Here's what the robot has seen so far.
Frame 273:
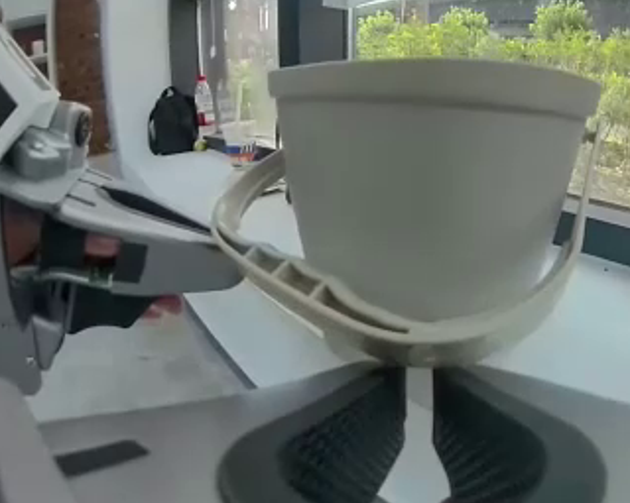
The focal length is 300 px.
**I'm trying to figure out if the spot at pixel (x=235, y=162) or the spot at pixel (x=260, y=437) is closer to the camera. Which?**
Should be the spot at pixel (x=260, y=437).

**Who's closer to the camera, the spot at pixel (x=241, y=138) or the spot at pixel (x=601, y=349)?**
The spot at pixel (x=601, y=349) is in front.

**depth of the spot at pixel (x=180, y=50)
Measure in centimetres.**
It's roughly 110 cm from the lens.

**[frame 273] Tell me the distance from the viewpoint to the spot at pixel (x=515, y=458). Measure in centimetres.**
The spot at pixel (x=515, y=458) sits about 6 cm away.

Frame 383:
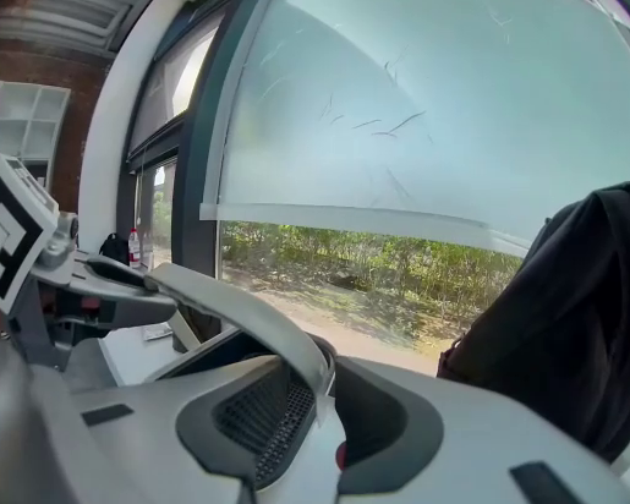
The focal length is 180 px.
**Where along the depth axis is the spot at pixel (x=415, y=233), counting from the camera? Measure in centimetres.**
That's 32 cm.

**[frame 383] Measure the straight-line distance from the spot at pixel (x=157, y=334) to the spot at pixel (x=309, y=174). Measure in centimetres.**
Somewhere around 61 cm.

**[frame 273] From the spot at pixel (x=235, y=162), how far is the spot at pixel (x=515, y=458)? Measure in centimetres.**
About 81 cm, straight-line.

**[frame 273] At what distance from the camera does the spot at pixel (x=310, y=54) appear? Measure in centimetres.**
That's 49 cm.

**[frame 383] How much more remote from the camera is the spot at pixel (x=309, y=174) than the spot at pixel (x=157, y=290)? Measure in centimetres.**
Just about 26 cm.

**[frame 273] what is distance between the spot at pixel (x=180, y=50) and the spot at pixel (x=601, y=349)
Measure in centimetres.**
They're about 153 cm apart.

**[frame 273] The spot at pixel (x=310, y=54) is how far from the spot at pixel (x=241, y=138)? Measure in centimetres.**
About 32 cm.

